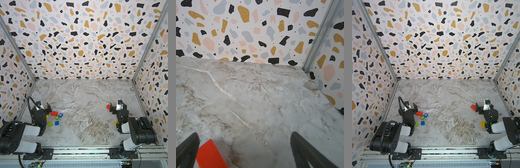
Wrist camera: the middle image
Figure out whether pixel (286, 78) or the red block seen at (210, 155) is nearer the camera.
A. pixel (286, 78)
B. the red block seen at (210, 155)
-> B.
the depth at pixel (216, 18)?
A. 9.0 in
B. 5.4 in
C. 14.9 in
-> C.
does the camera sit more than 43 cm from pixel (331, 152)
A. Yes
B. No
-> B.
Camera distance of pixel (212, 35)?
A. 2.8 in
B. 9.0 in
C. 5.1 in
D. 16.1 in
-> D.
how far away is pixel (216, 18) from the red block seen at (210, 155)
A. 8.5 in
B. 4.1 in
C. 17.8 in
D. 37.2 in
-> C.
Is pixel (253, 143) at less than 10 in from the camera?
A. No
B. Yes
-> B.
